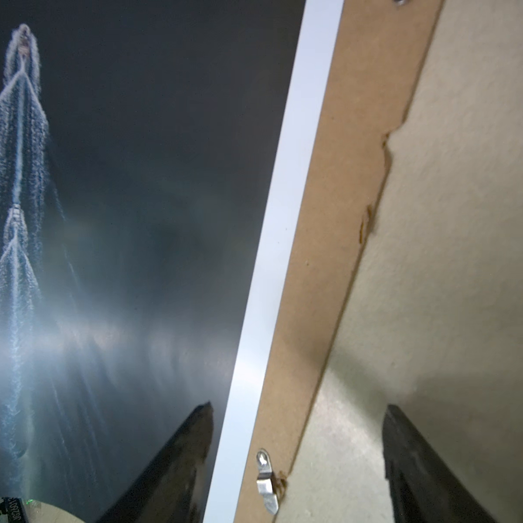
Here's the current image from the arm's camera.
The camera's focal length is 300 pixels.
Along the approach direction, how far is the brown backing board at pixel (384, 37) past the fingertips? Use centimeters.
7.0 centimeters from the fingertips.

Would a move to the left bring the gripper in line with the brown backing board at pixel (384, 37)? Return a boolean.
False

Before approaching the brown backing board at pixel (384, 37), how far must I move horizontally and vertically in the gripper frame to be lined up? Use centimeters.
Shift 3.4 centimeters right and 10.7 centimeters up.

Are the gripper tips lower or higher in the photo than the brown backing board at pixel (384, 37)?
The gripper tips are lower in the photo.

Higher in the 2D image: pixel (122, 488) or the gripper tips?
The gripper tips are higher in the 2D image.

